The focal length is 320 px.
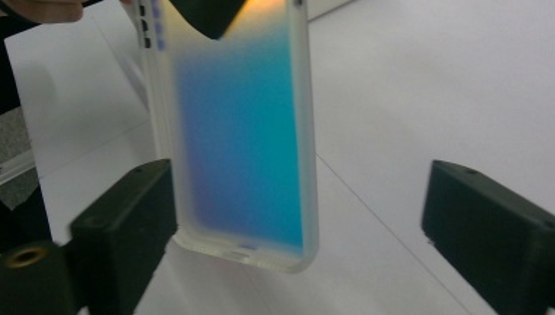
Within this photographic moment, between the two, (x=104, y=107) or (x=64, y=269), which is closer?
(x=64, y=269)

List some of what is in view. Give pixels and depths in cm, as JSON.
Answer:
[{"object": "case", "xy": [243, 146], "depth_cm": 14.0}]

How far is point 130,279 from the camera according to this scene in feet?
0.234

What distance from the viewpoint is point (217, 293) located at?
0.196m

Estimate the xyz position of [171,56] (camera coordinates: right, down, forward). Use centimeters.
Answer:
(-4.6, -4.4, 13.6)

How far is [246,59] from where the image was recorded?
0.125 metres

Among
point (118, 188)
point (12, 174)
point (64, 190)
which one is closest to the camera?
point (118, 188)

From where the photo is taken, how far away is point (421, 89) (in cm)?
27.5

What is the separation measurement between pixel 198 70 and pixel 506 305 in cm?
12.7

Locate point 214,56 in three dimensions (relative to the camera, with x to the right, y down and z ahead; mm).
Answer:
(-26, -41, 129)

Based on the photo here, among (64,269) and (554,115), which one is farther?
(554,115)

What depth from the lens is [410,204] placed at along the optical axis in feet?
0.710

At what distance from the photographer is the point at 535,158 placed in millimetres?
226

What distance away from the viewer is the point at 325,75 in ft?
0.972

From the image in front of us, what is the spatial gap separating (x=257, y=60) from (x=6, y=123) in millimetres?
1746

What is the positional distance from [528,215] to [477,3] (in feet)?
1.152

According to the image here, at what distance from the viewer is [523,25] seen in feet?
1.003

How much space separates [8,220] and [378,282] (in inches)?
14.70
